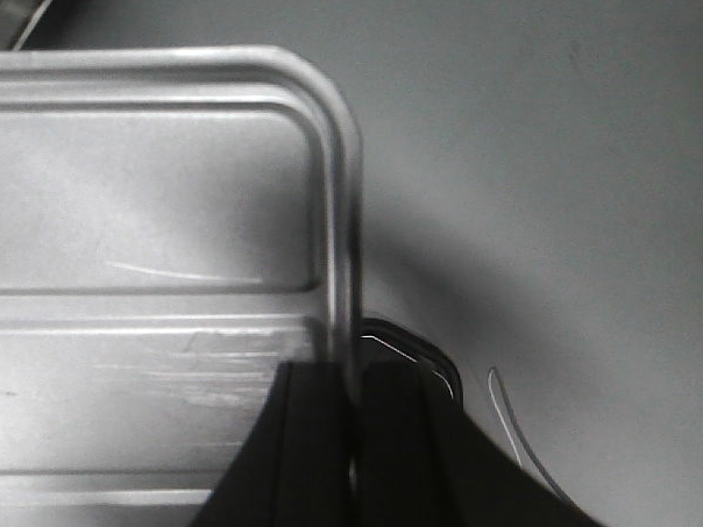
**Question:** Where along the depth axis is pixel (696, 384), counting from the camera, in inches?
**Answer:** Roughly 38.1in

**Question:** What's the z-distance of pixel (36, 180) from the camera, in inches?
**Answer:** Roughly 4.7in

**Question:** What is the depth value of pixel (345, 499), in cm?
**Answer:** Roughly 7.4cm

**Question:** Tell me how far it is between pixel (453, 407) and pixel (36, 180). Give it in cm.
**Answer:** Roughly 9.4cm

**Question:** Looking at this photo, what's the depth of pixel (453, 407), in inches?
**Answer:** Roughly 3.7in

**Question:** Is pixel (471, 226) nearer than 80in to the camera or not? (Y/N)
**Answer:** Y

